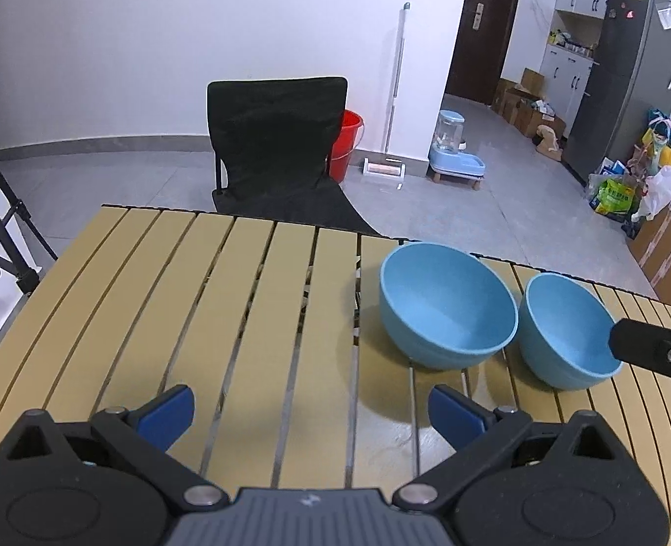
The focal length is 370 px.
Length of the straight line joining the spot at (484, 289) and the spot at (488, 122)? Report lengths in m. 3.211
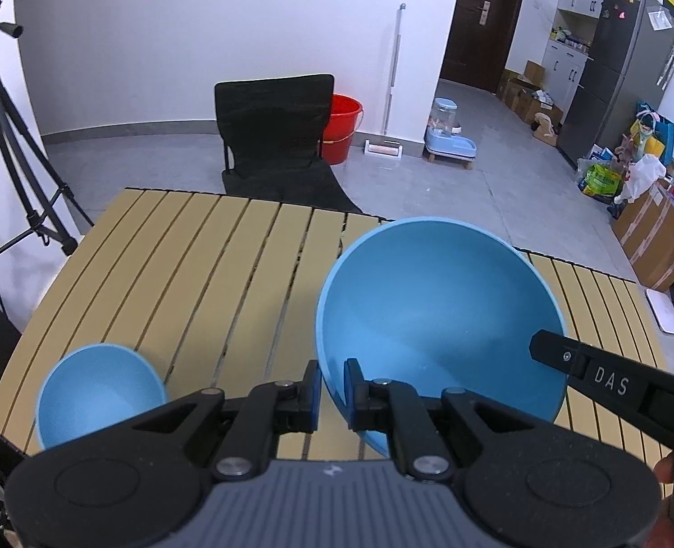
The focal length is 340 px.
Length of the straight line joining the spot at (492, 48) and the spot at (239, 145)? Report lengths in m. 3.596
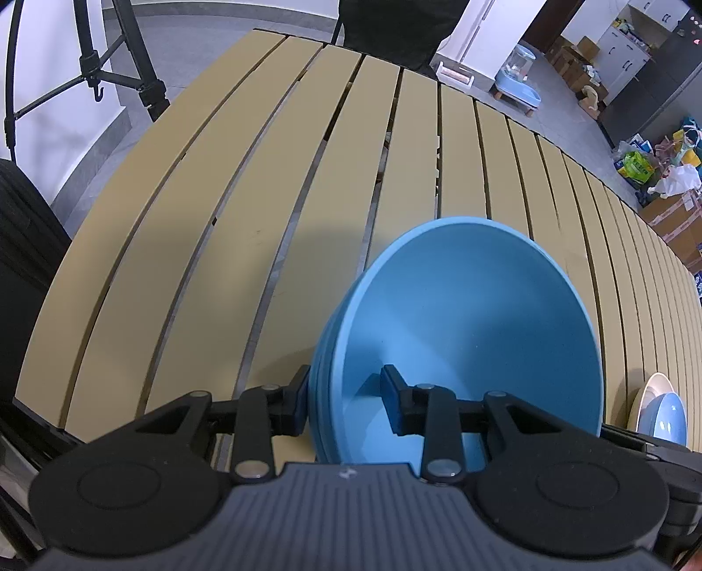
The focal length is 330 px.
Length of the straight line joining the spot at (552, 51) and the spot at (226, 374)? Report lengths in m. 4.326
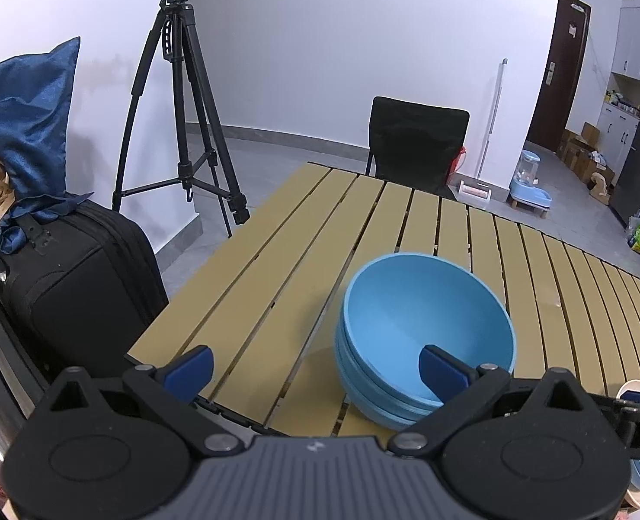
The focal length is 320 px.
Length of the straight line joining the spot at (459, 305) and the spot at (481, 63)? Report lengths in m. 1.655
